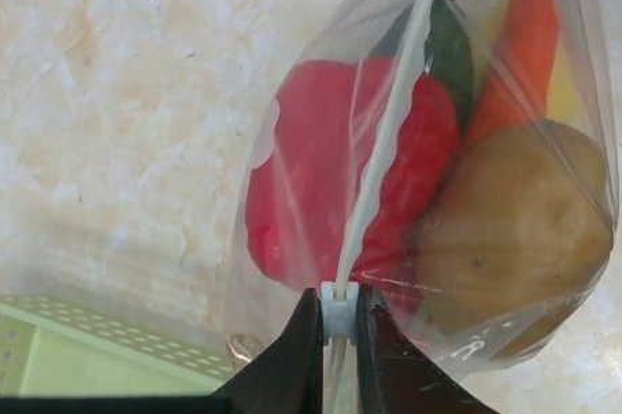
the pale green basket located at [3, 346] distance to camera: 40 cm
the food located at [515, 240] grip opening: 6 cm
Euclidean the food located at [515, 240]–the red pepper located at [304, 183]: 7 cm
